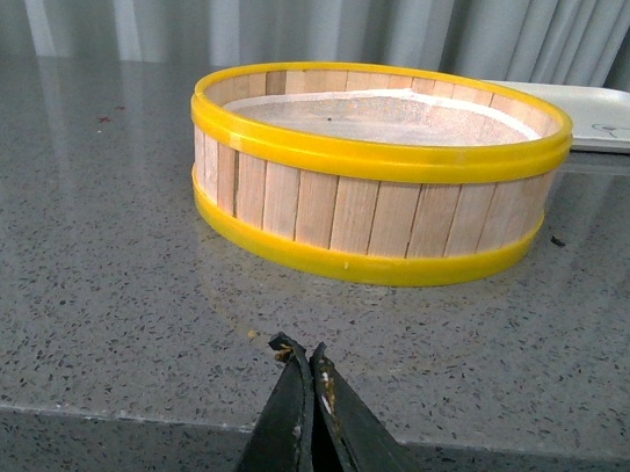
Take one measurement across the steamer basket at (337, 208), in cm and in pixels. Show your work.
Real span ≈ 18.6 cm
Edge pixels: (195, 152), (547, 195)
Span in pixels = √((547 - 195)² + (195 - 152)²) = 355 px
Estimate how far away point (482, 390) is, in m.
0.17
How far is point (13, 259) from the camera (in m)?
0.23
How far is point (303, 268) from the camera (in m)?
0.23
